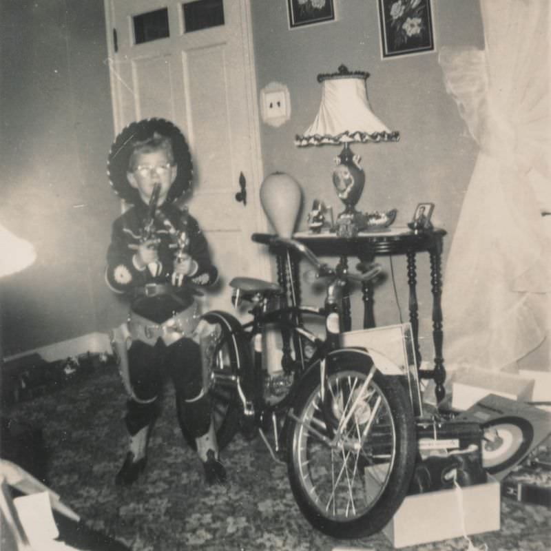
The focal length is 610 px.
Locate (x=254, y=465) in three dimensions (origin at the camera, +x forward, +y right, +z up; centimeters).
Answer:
(232, -8, -72)

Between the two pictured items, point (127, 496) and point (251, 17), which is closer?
point (127, 496)

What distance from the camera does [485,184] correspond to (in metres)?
2.72

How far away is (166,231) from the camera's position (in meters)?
2.10

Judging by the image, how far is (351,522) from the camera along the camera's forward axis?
5.65 ft

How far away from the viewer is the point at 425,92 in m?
2.84

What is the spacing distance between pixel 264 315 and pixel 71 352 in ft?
6.89

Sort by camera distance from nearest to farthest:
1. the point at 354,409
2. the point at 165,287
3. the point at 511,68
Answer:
the point at 354,409, the point at 165,287, the point at 511,68

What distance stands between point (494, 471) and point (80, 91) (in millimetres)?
3094

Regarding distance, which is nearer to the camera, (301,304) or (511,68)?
(511,68)

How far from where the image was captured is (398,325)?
94.7 inches

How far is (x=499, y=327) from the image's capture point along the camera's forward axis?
9.11 ft

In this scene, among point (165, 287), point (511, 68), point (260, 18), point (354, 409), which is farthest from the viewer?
point (260, 18)

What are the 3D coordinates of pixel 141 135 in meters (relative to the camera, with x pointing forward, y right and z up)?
(2.04, -0.45, 0.47)

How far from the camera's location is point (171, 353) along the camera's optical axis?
2111 mm

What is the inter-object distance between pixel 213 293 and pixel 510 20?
6.85ft

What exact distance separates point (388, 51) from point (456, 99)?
1.36 feet

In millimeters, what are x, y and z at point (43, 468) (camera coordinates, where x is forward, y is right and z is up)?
(2361, -898, -747)

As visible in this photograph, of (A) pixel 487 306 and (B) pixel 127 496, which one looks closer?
(B) pixel 127 496

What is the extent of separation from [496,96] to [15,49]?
261cm

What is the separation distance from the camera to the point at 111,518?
78.7 inches

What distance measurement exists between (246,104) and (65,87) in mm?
1203

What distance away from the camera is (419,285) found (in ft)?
9.82
